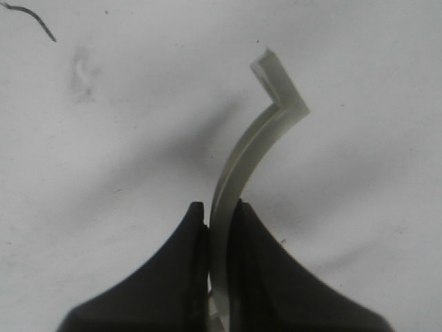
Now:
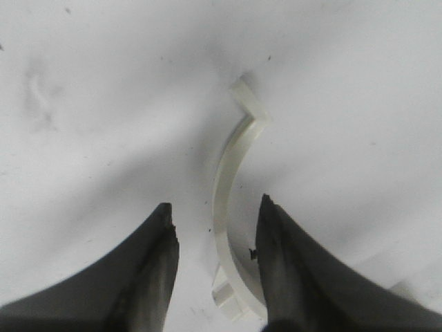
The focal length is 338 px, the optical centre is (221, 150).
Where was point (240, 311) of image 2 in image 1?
hidden
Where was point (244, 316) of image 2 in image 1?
hidden
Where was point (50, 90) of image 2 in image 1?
[90, 71]
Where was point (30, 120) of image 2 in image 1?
[75, 94]
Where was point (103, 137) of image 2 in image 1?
[130, 107]
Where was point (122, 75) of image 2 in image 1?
[145, 59]
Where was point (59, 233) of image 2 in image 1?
[95, 183]
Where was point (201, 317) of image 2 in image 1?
hidden
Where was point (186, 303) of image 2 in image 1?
hidden
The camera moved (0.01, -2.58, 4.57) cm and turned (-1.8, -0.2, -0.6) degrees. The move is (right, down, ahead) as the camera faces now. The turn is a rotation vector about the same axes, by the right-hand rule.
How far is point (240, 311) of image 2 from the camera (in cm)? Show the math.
In image 1: hidden, so can't triangulate
Depth: about 15.2 cm
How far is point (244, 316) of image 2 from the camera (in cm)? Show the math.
In image 1: hidden, so can't triangulate
Depth: about 15.3 cm
